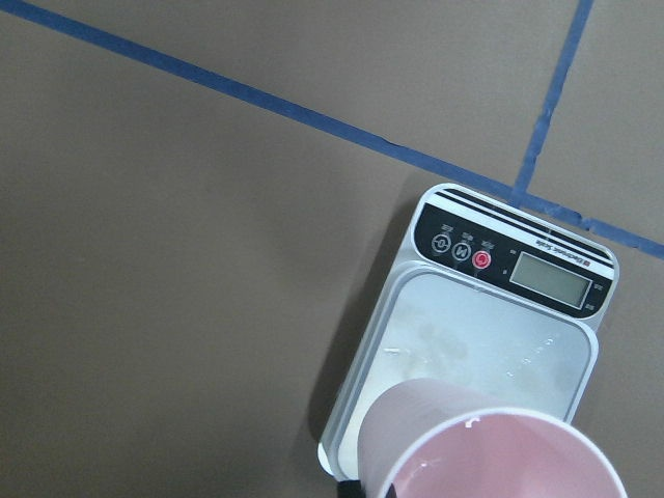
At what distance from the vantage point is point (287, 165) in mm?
304

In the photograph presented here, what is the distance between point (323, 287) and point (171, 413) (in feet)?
0.413

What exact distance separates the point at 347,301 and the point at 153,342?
0.126 m

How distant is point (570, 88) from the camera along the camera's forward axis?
319 mm

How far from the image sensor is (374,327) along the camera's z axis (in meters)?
0.288

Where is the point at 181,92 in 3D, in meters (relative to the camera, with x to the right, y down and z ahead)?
(-0.092, -0.097, 0.294)

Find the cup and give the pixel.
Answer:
(489, 446)

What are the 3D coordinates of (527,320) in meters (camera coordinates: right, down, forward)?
(0.123, 0.043, 0.304)

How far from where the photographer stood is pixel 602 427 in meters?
0.342

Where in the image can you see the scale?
(489,341)

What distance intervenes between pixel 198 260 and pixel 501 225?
0.190 metres

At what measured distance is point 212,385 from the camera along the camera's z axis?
0.310 metres

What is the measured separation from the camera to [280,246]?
12.11 inches

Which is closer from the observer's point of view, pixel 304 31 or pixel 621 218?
pixel 304 31

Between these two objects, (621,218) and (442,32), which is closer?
(442,32)

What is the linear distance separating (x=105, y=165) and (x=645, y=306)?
372mm

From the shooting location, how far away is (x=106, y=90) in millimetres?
289

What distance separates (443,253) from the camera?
0.971 ft
